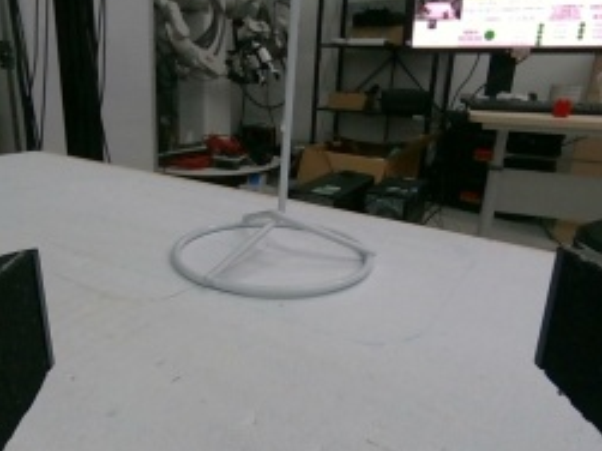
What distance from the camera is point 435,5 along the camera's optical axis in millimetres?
1672

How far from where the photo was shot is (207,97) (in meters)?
3.362

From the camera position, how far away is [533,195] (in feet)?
5.965

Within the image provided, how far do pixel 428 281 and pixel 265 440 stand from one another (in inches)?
7.15

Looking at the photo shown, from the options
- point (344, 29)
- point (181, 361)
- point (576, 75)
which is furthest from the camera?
point (344, 29)

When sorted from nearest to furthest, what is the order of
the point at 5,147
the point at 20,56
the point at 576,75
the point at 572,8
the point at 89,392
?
1. the point at 89,392
2. the point at 20,56
3. the point at 572,8
4. the point at 5,147
5. the point at 576,75

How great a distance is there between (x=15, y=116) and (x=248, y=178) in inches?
59.13

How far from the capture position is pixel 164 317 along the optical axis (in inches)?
10.67

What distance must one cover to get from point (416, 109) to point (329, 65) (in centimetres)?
78.8

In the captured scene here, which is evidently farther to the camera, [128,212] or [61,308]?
[128,212]

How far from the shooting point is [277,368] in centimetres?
23.4

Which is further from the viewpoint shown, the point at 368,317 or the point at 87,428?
the point at 368,317

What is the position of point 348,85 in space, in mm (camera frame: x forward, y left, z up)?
(3679, -314, 956)

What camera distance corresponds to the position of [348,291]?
318 mm

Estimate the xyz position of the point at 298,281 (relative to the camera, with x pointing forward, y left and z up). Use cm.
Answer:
(32.7, 0.2, -3.5)

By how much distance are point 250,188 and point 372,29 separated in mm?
1253

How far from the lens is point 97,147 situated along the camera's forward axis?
1492 mm

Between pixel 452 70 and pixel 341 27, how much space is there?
0.755 meters

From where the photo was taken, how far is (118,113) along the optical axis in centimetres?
251.9

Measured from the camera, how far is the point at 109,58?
7.909ft

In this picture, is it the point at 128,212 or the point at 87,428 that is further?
the point at 128,212

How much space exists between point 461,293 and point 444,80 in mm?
3225

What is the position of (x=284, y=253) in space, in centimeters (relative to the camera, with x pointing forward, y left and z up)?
(37.3, 1.3, -2.0)
